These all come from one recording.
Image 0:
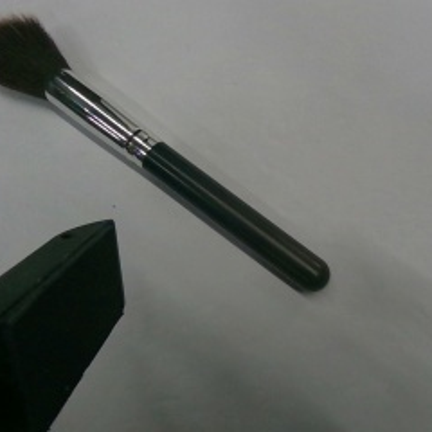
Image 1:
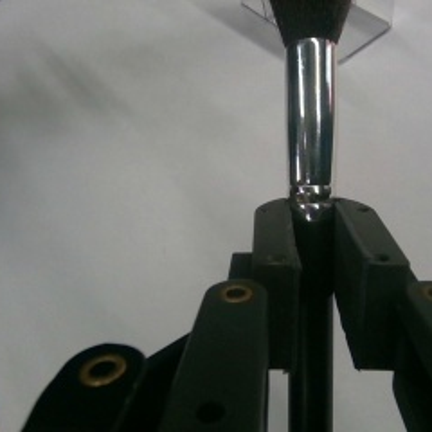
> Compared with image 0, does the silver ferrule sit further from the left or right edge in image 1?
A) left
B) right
A) left
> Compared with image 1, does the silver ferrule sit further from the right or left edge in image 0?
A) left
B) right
B) right
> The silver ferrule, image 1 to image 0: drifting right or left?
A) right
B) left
B) left
